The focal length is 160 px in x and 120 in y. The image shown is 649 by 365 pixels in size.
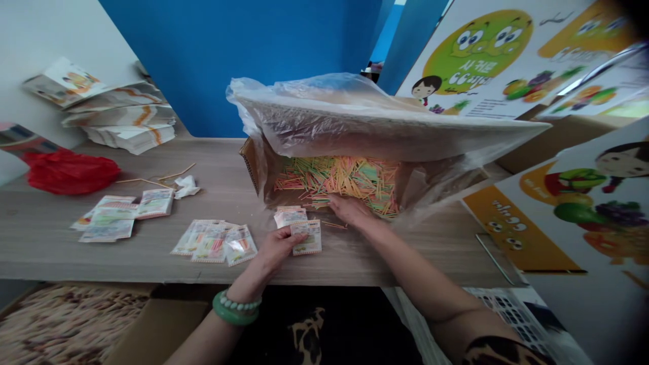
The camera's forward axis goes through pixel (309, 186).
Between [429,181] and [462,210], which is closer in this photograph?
[429,181]

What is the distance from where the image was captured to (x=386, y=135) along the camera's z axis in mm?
187

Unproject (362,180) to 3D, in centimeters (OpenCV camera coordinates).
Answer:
(15.6, -2.3, 46.9)

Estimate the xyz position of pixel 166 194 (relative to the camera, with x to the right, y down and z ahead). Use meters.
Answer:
(-0.379, 0.027, 0.419)

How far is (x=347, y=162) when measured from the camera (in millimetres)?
480

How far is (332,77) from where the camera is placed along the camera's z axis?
0.259 metres

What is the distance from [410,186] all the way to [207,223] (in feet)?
1.606

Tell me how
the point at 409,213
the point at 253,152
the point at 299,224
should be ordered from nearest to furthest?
the point at 253,152 → the point at 299,224 → the point at 409,213

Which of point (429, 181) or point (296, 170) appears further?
point (296, 170)

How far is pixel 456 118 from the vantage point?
0.177 meters

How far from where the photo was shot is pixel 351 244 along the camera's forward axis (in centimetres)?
38.6

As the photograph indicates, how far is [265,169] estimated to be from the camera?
28.6cm

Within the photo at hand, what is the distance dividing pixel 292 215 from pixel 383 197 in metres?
0.276

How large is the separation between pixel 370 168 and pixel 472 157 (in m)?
0.238

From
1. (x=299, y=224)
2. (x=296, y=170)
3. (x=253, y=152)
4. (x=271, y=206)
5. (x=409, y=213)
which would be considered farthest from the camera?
(x=296, y=170)

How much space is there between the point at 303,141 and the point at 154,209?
448 mm

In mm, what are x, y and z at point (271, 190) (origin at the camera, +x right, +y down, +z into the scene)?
(-111, 14, 464)

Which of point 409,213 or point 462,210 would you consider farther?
point 462,210

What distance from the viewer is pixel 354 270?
0.347 metres

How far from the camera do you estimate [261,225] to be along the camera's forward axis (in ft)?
1.321

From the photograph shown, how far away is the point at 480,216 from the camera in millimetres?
463

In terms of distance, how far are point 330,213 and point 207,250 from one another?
0.995 feet

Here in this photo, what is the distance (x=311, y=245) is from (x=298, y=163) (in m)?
0.316
